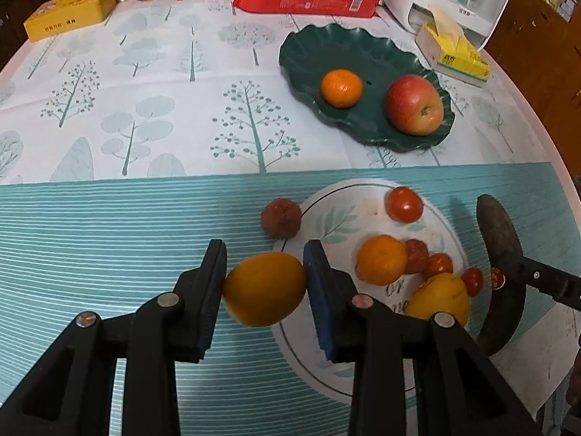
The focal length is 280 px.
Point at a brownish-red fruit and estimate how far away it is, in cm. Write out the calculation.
Position in the image: (281, 217)
Endpoints: (280, 198), (280, 239)
Size in pixels = 239 - 198 = 41 px
Physical size ≈ 3.2 cm
Distance from the camera = focal length * physical size / size in pixels = 280 * 3.2 / 41 = 21.9 cm
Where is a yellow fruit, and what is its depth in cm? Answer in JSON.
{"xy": [441, 299], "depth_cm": 15.6}
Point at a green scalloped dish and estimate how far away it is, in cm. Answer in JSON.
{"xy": [357, 52], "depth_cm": 37.4}
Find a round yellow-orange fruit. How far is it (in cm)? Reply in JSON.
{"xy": [264, 288], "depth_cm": 9.9}
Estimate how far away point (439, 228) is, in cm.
23.7
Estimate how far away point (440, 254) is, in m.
0.200
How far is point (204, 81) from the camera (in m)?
0.312
